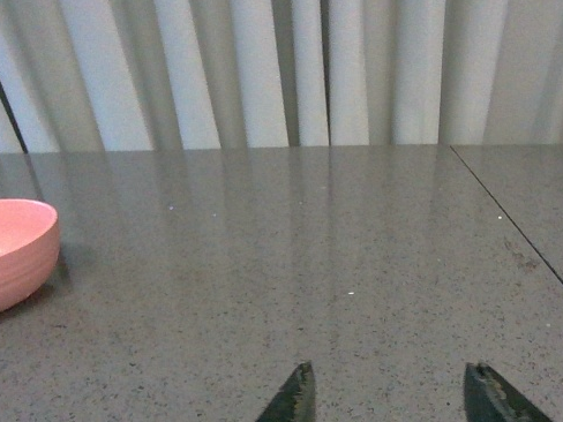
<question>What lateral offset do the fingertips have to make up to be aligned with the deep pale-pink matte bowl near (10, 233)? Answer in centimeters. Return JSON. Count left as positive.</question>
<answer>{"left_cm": 29.3}</answer>
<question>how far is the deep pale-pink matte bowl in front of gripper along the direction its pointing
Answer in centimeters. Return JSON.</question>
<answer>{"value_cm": 28.3}</answer>
